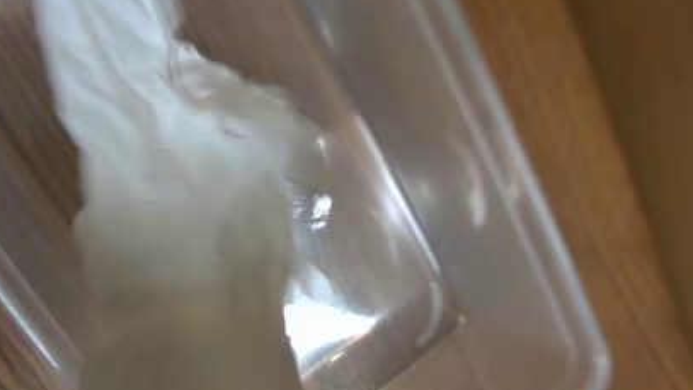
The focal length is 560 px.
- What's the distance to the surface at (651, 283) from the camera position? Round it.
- Roughly 40 centimetres from the viewpoint.
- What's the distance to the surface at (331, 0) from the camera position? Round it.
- Roughly 30 centimetres from the viewpoint.
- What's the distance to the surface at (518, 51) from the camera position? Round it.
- Roughly 35 centimetres from the viewpoint.
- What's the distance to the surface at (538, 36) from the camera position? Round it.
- Roughly 35 centimetres from the viewpoint.
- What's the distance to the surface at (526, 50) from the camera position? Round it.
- Roughly 35 centimetres from the viewpoint.
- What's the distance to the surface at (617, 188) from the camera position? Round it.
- Roughly 38 centimetres from the viewpoint.
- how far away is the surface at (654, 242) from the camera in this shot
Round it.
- The depth is 39 centimetres.
